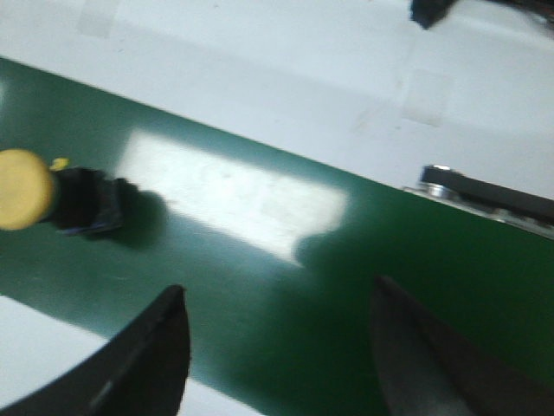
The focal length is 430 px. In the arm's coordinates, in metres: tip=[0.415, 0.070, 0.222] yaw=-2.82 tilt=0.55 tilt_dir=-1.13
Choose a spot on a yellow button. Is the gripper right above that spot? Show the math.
Yellow button: at (26, 179)
Going straight down, the gripper lands at: (300, 295)
Offset right in the image ≈ -0.112 m
Offset up in the image ≈ 0.054 m
Image right, in the arm's axes = (cos(yaw), sin(yaw)) = (cos(-2.82), sin(-2.82)) = (-0.949, -0.316)
Image up, in the arm's axes = (-sin(yaw), cos(yaw)) = (0.316, -0.949)
Move = offset right × image right + offset up × image up = -0.112 × (-0.949, -0.316) + 0.054 × (0.316, -0.949) = (0.123, -0.016) m
Goal = tip + move = (0.415, 0.070) + (0.123, -0.016) = (0.538, 0.054) m
Distance to move = √(0.123² + (-0.016)²) = 0.124 m
Lined up (within 0.02 m)? 0.124 ≥ 0.02, so no
